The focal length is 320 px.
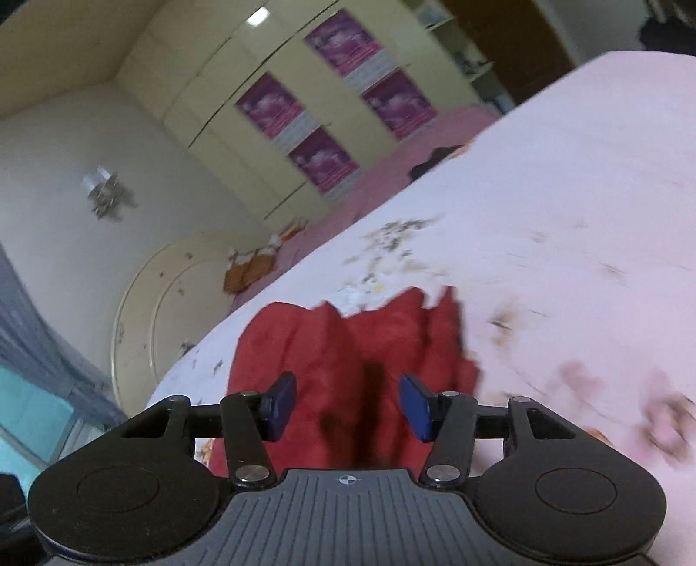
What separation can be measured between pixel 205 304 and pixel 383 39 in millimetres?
2384

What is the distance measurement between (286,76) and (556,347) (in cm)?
276.6

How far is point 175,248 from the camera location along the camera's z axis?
1.995 m

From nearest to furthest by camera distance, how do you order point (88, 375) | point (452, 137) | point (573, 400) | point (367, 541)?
point (367, 541)
point (573, 400)
point (88, 375)
point (452, 137)

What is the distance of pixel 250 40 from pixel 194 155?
3.931ft

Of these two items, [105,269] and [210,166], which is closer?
[105,269]

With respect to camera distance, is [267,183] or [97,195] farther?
[267,183]

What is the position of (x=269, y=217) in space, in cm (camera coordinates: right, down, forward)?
(-77.2, -83.8, 300.7)

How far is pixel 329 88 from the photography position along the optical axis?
2204 millimetres

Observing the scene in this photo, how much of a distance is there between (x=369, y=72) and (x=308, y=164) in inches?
38.45

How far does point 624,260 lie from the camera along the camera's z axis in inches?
8.42

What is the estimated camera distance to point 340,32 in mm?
1871

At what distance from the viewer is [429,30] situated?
1894 millimetres

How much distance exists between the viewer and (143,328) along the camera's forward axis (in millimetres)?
1570

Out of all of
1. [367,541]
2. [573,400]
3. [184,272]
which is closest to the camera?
[367,541]

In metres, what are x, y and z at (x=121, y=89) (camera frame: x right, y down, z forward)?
(-2.216, -2.088, 2.055)

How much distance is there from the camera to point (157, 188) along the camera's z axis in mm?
2106

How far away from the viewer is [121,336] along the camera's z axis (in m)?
1.436

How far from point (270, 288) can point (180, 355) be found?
1.164 meters

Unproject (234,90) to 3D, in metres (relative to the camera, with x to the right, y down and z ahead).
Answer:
(-0.973, -1.813, 2.206)

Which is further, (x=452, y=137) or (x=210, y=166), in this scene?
(x=210, y=166)

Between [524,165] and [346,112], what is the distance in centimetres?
236.1

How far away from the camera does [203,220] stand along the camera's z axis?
238.5cm
